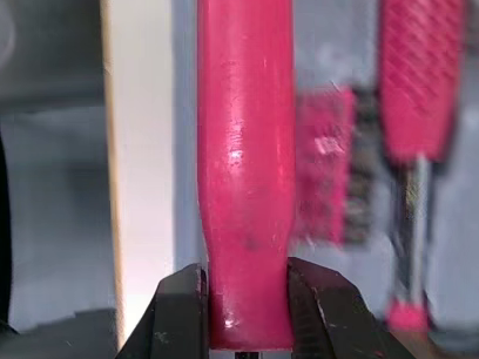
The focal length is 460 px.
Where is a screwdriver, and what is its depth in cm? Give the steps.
Pixel: (248, 133)
Edge pixels: (206, 238), (288, 238)
Apparent span = 288 - 206 = 82 px
Physical span ≈ 1.6 cm
Distance = focal length * physical span / apparent span = 460 * 1.6 / 82 = 9.0 cm
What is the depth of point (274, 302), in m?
0.09
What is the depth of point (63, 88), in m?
0.29
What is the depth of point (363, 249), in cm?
14.2
